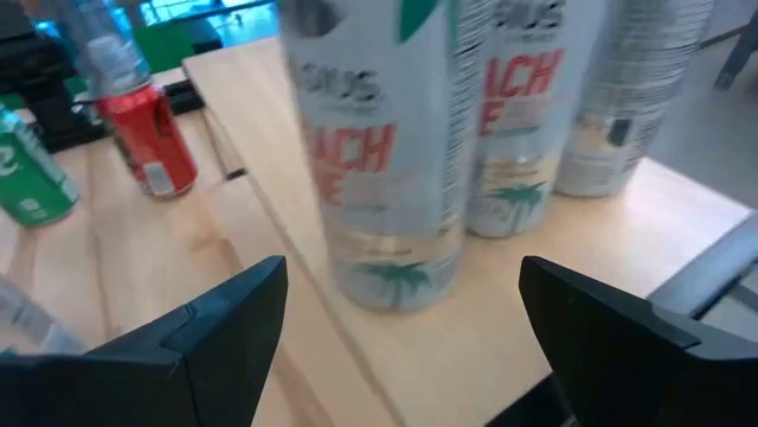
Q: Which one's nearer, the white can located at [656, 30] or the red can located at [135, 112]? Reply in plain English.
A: Comparing the white can located at [656, 30] with the red can located at [135, 112], the nearer to the camera is the white can.
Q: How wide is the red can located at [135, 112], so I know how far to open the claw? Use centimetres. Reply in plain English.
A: The red can located at [135, 112] is approximately 5.8 cm in width.
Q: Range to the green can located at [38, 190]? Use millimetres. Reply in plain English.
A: The green can located at [38, 190] appears at a camera distance of 395 mm.
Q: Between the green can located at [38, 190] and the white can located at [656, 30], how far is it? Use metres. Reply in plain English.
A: Straight-line distance, the white can located at [656, 30] to the green can located at [38, 190]: 0.523 m.
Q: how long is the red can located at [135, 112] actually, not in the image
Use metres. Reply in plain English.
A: Based on the photo, the length of the red can located at [135, 112] is estimated at 0.116 m.
